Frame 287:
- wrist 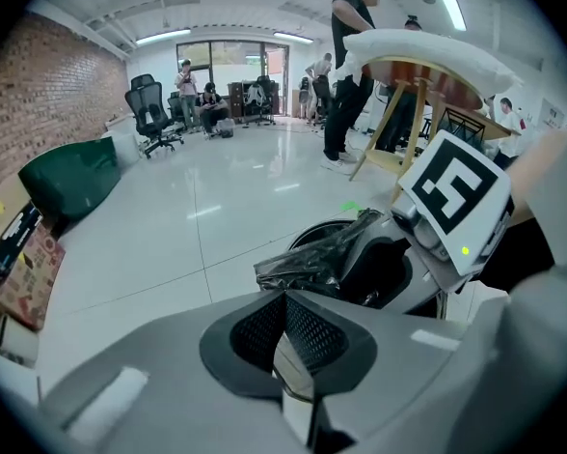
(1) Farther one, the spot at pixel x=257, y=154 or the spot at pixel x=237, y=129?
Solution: The spot at pixel x=237, y=129.
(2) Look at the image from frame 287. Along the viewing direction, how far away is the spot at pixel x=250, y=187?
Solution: Roughly 90 centimeters.
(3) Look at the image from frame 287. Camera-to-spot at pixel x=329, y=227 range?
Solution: Roughly 25 centimeters.
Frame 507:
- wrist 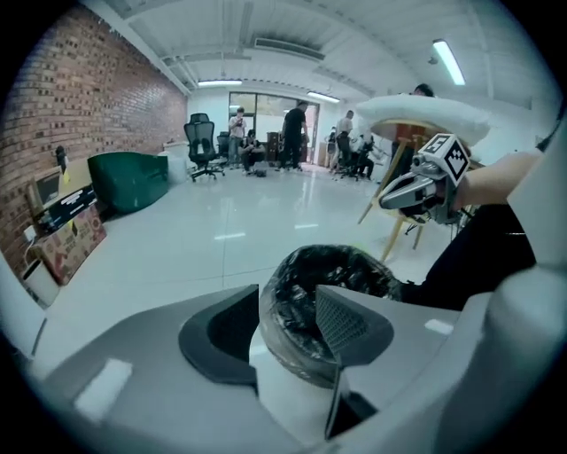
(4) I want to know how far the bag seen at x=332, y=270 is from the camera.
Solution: Roughly 32 centimeters.
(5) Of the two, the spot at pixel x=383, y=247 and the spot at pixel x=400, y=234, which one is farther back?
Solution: The spot at pixel x=400, y=234.
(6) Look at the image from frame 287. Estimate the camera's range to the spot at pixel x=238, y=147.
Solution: Roughly 157 centimeters.
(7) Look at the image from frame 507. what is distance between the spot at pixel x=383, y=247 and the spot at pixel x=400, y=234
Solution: Roughly 38 centimeters.
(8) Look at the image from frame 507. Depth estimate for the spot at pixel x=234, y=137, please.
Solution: Roughly 310 centimeters.
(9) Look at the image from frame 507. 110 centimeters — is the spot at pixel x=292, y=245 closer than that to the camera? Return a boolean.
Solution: True
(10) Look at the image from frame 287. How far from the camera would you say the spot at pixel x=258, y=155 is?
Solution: Roughly 134 centimeters.
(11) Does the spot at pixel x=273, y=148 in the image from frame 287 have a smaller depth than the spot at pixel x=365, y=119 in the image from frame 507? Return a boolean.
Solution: False
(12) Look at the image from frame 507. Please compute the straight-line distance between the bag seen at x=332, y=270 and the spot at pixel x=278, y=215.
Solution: Roughly 85 centimeters.
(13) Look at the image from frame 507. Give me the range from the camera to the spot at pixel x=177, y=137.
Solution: Roughly 260 centimeters.
